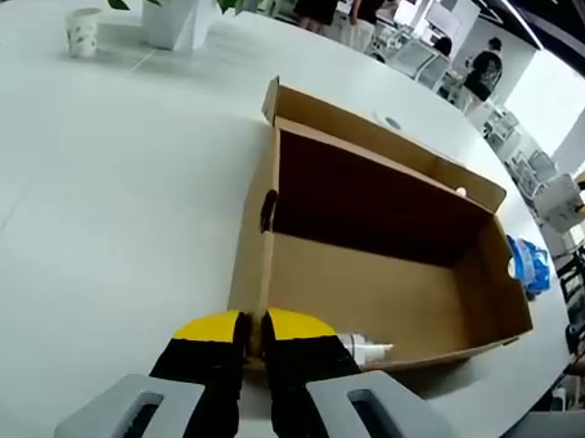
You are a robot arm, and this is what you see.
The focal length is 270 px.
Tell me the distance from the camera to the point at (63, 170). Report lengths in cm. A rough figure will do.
roughly 19 cm
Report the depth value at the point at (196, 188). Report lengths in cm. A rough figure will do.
roughly 24 cm
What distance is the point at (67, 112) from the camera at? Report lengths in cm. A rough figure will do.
roughly 23 cm
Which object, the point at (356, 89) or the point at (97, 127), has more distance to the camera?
the point at (356, 89)
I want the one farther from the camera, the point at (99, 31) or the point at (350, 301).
the point at (99, 31)
